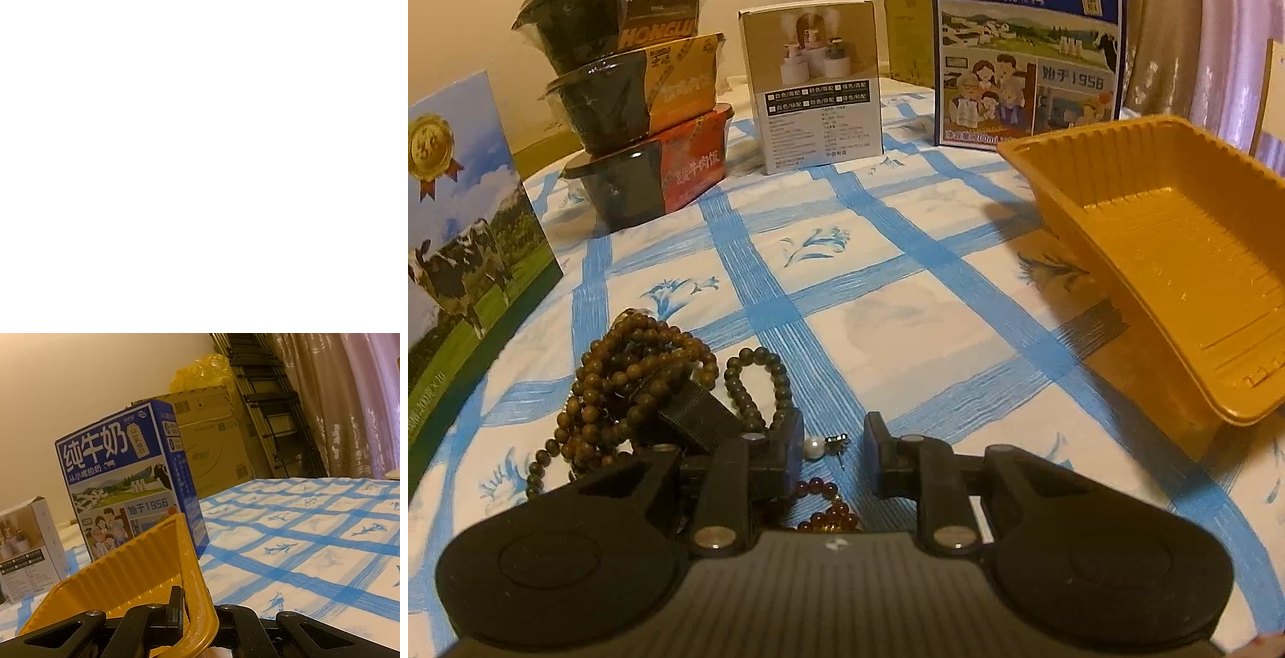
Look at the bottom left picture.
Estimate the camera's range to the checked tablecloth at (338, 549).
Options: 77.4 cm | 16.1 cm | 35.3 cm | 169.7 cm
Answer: 35.3 cm
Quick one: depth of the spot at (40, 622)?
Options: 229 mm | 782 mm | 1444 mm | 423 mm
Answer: 229 mm
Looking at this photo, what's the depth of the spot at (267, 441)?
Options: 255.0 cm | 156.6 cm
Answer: 156.6 cm
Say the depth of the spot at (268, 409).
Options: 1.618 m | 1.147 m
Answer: 1.618 m
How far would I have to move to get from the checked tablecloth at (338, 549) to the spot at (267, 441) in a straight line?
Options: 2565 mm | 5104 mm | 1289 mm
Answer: 1289 mm
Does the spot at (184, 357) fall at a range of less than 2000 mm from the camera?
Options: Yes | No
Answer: Yes
